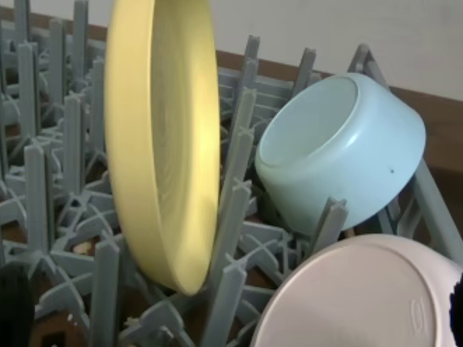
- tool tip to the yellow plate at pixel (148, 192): 3.0 inches
